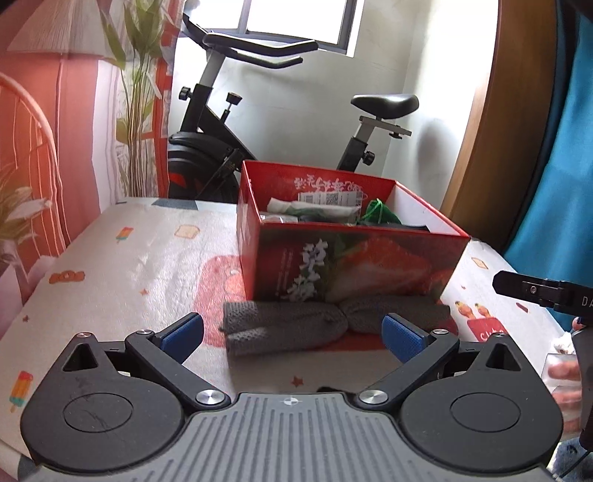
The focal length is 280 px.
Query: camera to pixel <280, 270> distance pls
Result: 0.298 metres.
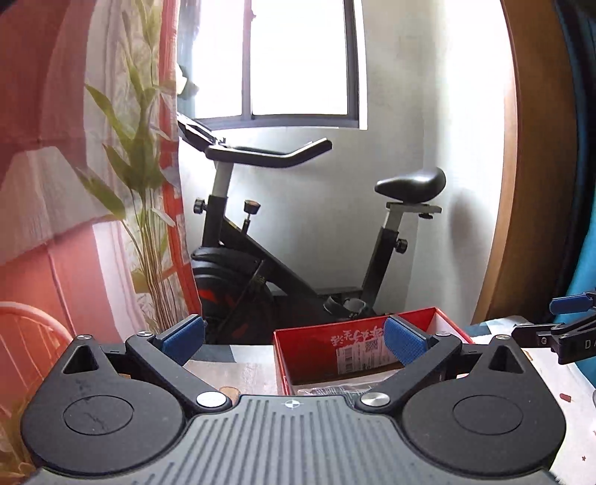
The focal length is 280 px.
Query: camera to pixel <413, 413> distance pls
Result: 0.051 metres.
